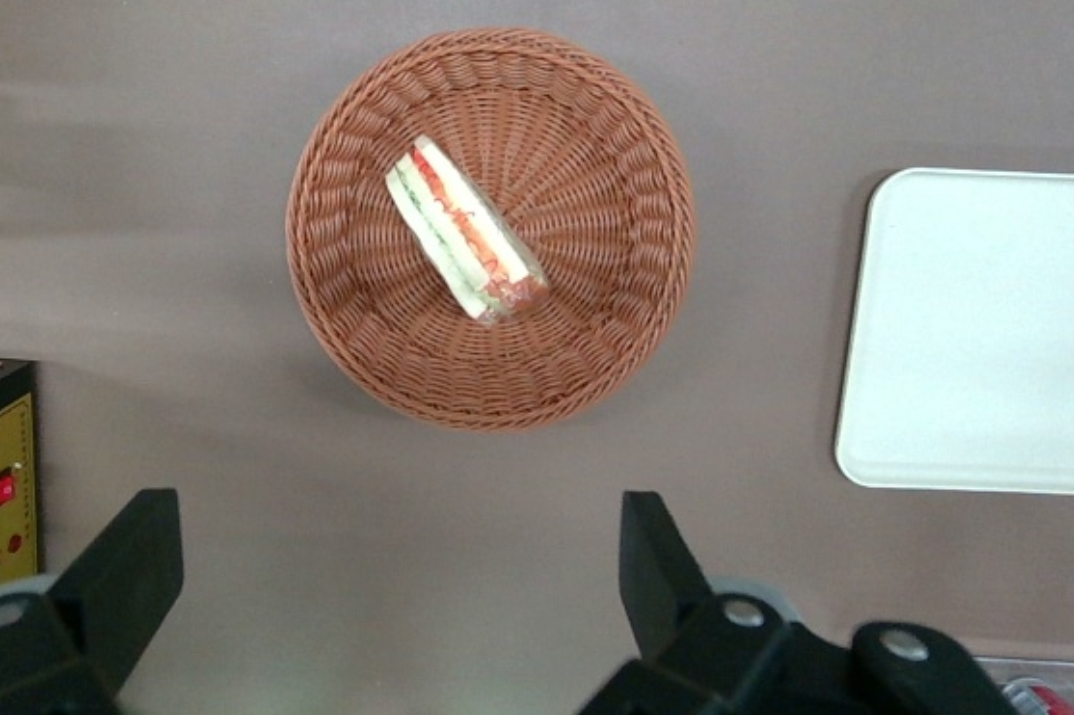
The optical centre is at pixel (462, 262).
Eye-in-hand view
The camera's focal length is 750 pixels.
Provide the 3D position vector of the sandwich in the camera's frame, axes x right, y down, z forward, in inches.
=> (0.0, -0.7, 19.3)
